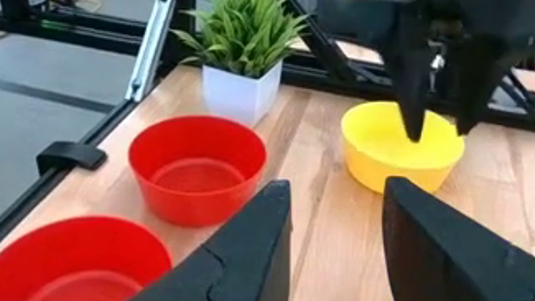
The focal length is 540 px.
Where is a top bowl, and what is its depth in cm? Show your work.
Pixel: (196, 155)
Endpoints: (140, 188), (263, 147)
Size in the image = sqrt((263 - 140)^2 + (188 - 147)^2) = 130 px
Actual size ≈ 11.6 cm
Depth = focal length * actual size / size in the image = 540 * 11.6 / 130 = 48.2 cm
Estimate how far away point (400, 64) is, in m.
0.35
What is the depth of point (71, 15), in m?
0.75
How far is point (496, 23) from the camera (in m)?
0.30
